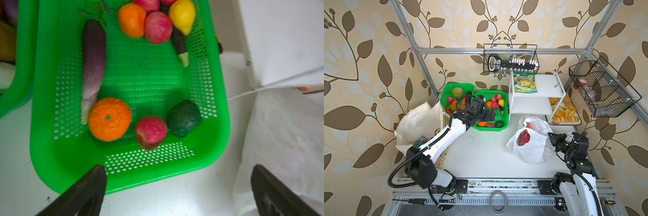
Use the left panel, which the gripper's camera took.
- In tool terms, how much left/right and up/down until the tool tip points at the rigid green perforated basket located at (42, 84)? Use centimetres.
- left: 16.0 centimetres; up: 1.3 centimetres
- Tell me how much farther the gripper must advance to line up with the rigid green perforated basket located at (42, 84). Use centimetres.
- 10.0 centimetres
